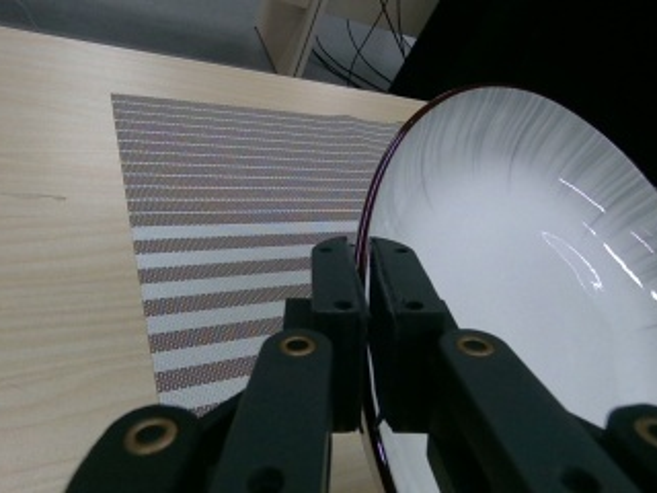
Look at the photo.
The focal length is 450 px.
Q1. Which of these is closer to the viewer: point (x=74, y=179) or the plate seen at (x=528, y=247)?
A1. The plate seen at (x=528, y=247)

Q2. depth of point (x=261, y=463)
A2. 4.8cm

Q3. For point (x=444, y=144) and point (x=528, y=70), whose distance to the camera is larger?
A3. Point (x=528, y=70)

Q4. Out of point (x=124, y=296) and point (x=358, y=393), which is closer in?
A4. Point (x=358, y=393)

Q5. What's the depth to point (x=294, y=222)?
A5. 34.3cm

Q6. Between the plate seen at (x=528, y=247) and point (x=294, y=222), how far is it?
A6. 19.3cm

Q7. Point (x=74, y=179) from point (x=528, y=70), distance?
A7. 136.7cm

